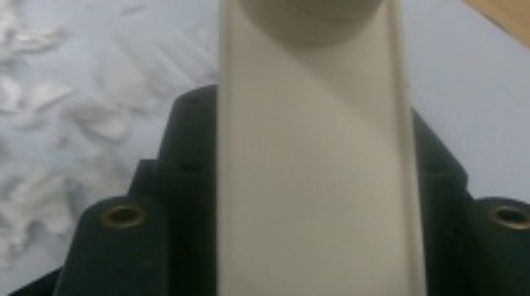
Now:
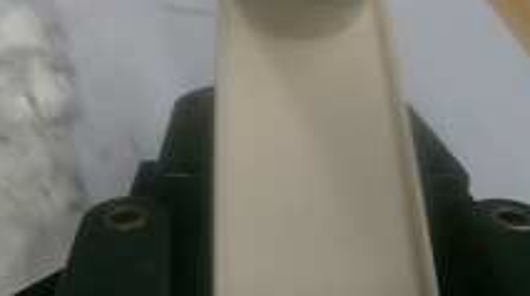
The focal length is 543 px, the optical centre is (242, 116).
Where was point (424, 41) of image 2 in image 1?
out of view
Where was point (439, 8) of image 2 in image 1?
out of view
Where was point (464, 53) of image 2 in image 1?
out of view
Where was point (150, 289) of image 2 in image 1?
on the gripper
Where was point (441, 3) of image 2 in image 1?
out of view
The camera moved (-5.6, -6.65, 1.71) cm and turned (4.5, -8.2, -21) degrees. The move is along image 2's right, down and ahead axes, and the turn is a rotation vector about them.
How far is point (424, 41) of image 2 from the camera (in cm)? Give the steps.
Same point in image 1: out of view, so can't triangulate
Depth by eye ≈ 33.5 cm
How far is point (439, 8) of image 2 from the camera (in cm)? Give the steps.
Same point in image 1: out of view, so can't triangulate
Depth by eye ≈ 36.2 cm
